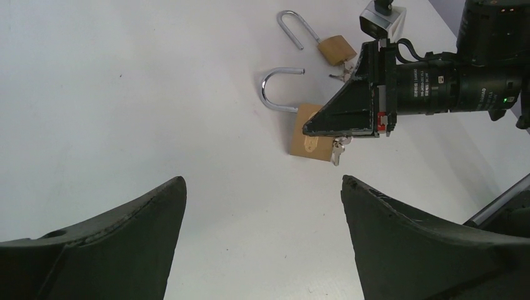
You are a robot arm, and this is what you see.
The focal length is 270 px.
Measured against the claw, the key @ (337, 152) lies right.
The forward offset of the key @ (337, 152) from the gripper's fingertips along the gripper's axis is 0.132 meters.
